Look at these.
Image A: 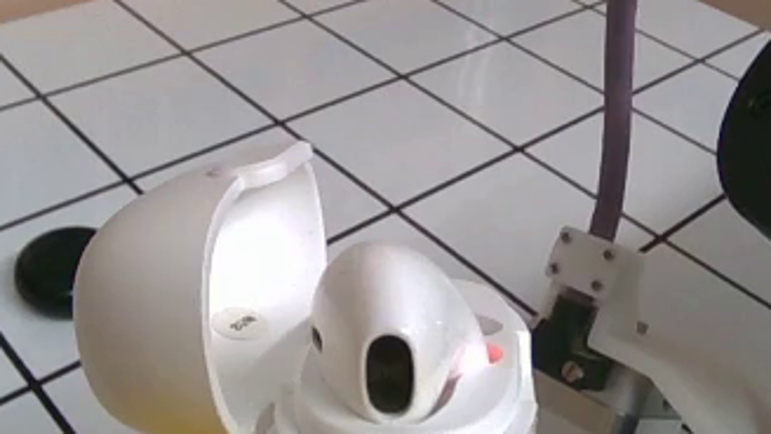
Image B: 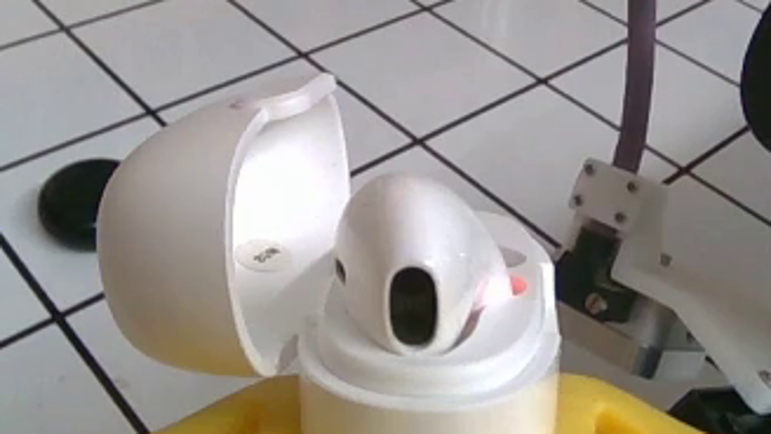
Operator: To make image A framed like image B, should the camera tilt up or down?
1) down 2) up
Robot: 1
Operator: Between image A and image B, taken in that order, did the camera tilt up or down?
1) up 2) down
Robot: 2
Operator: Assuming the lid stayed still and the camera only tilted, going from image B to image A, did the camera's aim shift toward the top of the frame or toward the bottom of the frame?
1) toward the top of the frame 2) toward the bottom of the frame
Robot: 1
